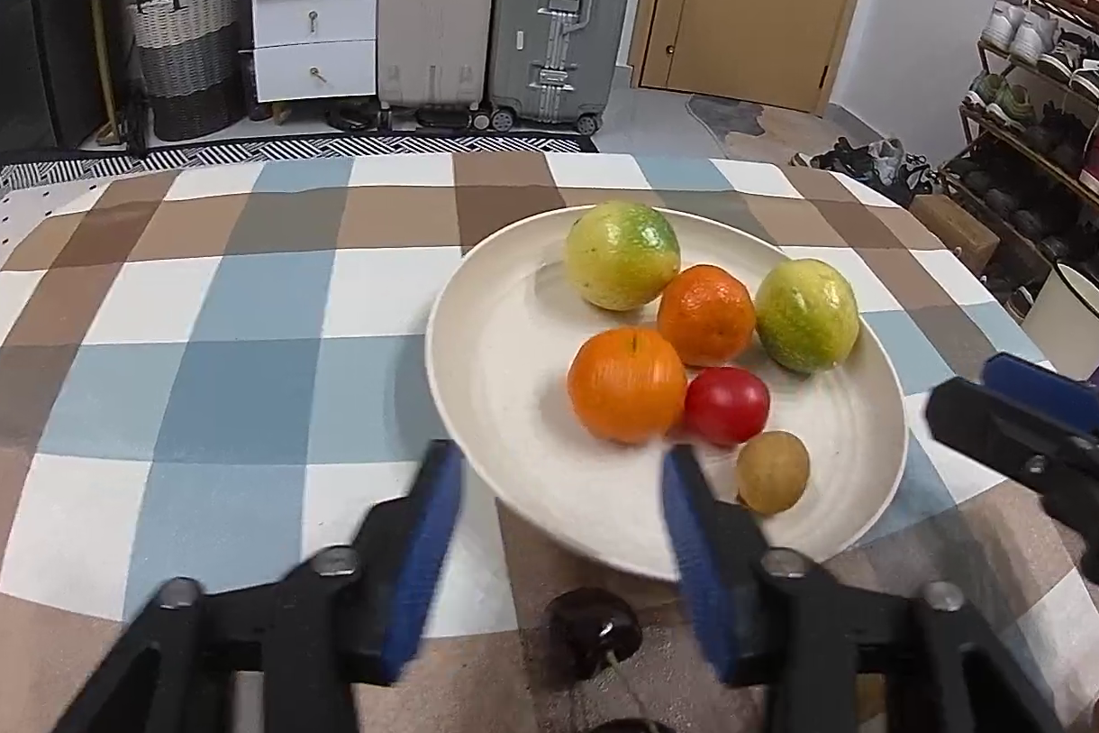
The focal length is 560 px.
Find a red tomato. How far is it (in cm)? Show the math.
Pixel: (726, 407)
Endpoints: (720, 448), (733, 367)
Span in the image = √((733 - 720)² + (448 - 367)²) = 82 px
Actual span ≈ 3.7 cm
Depth = focal length × actual span / span in the image = 560 × 3.7 / 82 = 25.3 cm
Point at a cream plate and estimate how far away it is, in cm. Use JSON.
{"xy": [485, 378], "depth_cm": 26.0}
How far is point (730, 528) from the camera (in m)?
0.09
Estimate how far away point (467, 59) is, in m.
1.70
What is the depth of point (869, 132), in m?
2.46
